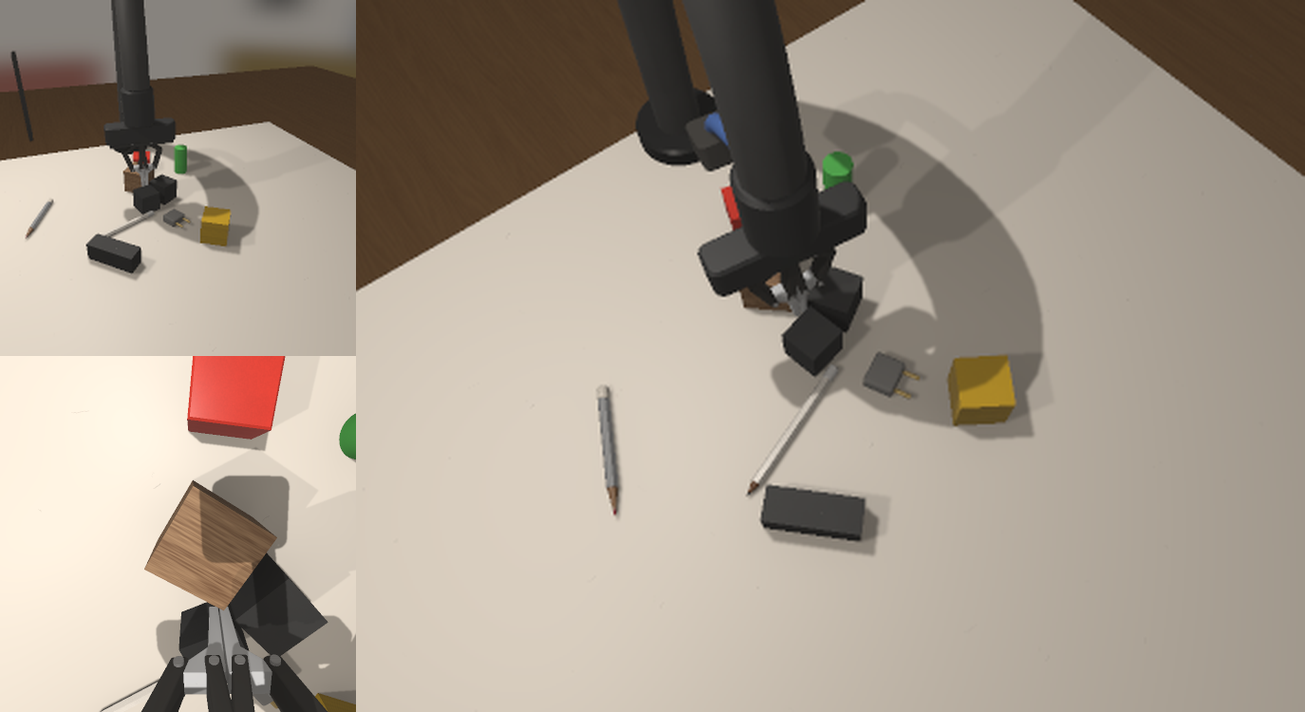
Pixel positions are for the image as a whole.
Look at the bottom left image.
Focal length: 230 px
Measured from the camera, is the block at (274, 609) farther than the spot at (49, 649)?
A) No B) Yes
A) No
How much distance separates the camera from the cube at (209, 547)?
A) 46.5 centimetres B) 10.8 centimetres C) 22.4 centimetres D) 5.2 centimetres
B) 10.8 centimetres
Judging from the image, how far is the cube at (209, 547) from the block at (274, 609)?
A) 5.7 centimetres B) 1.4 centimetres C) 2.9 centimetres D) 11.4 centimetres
A) 5.7 centimetres
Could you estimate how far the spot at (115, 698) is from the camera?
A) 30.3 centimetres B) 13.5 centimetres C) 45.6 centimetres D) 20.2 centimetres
D) 20.2 centimetres
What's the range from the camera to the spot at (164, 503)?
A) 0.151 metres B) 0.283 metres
A) 0.151 metres
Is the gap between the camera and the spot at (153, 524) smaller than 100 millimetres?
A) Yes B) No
B) No
